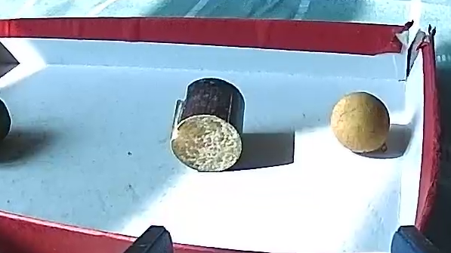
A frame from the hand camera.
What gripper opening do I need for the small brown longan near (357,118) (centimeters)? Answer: 2.9 centimeters wide.
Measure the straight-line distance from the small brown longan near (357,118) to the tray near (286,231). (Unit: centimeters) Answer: That's roughly 6.6 centimeters.
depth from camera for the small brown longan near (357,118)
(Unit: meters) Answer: I'd say 0.269 meters.
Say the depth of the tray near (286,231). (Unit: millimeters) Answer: About 237 millimeters from the camera.
